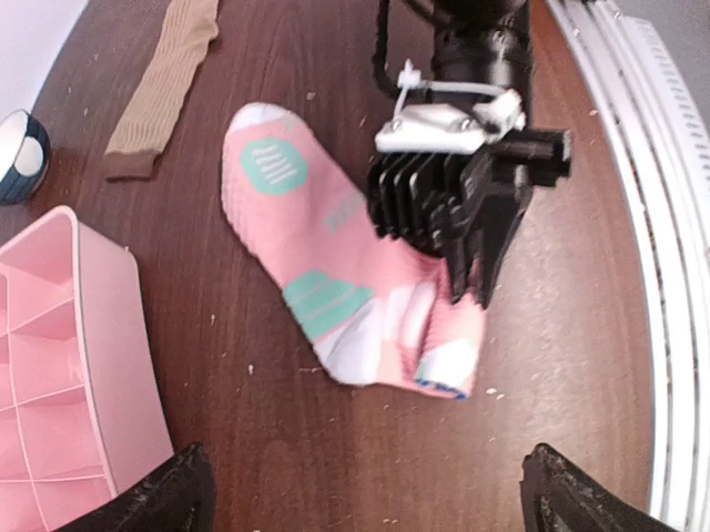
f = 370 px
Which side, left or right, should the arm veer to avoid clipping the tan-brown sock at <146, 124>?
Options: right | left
right
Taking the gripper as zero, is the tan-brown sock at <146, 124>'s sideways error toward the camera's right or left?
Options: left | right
left
